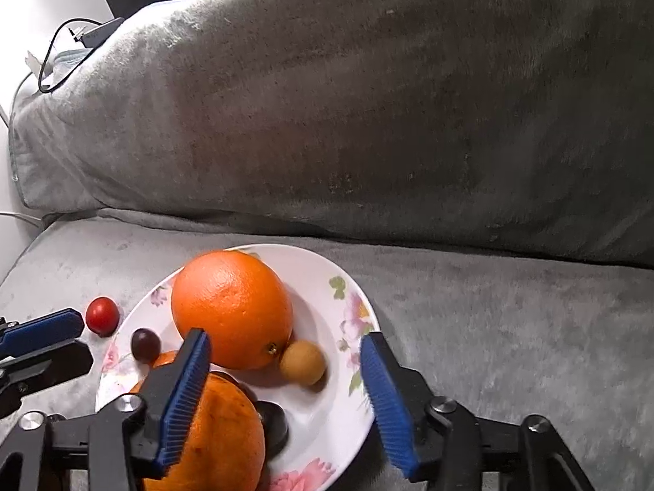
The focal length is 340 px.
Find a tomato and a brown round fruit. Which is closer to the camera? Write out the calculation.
Tomato: pixel (103, 315), depth ≈ 25.8 cm
Brown round fruit: pixel (303, 365), depth ≈ 16.4 cm
Compare the depths: 16.4 < 25.8
Closer: brown round fruit
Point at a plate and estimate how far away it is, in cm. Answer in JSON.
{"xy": [330, 419], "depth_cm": 14.8}
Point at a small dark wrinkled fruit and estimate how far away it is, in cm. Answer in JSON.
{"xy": [143, 342], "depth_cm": 19.4}
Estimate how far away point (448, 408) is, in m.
0.071
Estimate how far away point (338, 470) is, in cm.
11.8
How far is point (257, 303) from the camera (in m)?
0.167
